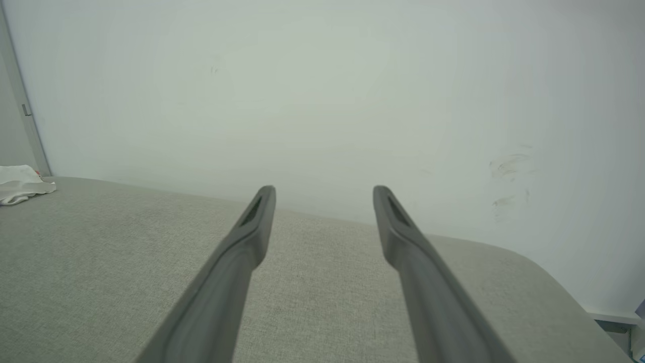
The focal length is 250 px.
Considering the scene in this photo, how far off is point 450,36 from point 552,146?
1.116ft

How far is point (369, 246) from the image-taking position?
1.291 ft

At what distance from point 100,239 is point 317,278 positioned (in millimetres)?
309

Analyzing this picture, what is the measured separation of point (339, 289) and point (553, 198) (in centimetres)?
60.9

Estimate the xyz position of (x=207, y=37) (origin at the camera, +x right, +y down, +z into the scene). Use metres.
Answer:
(-0.268, -0.336, 0.572)

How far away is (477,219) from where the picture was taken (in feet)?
2.031

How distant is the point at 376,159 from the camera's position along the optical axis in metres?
0.607

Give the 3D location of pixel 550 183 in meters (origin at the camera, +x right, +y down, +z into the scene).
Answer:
(0.541, 0.009, 0.562)

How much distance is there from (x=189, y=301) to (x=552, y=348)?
0.379 m

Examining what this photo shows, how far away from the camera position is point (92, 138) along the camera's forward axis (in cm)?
71.8

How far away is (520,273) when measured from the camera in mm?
381

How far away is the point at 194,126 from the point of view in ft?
2.141

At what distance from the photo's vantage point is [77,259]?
0.295m

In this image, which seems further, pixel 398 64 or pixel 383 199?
pixel 398 64

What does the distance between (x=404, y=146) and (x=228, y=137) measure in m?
0.448

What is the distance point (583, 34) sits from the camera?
0.456 m

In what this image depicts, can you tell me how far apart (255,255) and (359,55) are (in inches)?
21.76

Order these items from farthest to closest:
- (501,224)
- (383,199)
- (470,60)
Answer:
(501,224)
(470,60)
(383,199)

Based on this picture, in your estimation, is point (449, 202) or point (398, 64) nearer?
point (398, 64)

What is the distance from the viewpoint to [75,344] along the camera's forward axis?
20.7 centimetres

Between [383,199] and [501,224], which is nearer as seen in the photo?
[383,199]

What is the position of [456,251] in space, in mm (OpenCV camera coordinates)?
(231, 123, 417)

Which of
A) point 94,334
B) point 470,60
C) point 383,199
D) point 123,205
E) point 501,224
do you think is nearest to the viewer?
point 383,199
